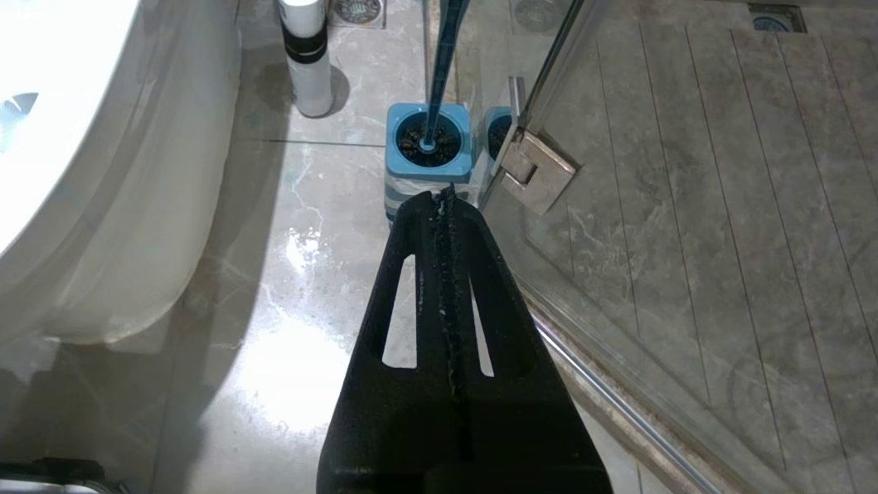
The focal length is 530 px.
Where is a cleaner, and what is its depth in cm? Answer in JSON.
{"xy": [303, 30], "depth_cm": 68.0}
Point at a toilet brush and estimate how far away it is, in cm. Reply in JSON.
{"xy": [447, 46], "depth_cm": 48.3}
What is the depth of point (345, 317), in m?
0.721
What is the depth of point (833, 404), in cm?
47.7
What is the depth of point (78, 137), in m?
0.354
